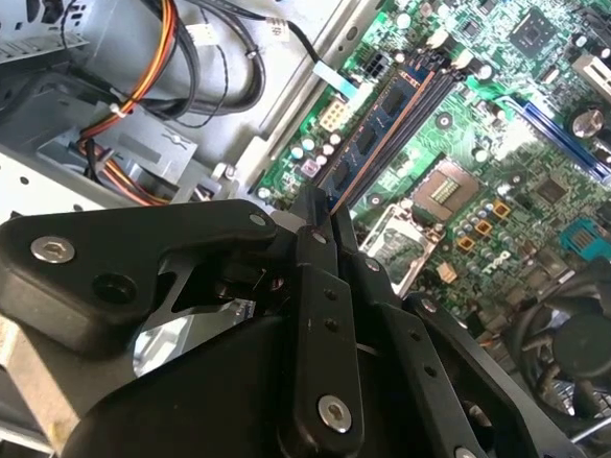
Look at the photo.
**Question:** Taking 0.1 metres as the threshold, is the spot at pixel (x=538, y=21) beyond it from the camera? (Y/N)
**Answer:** Y

